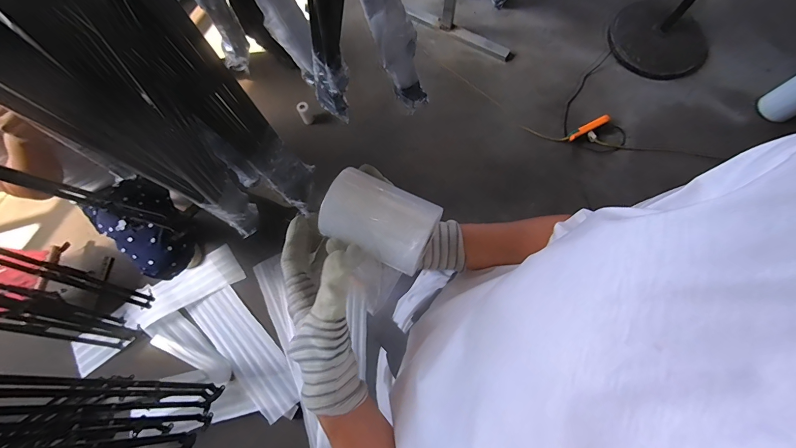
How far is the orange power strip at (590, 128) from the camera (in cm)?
149.5
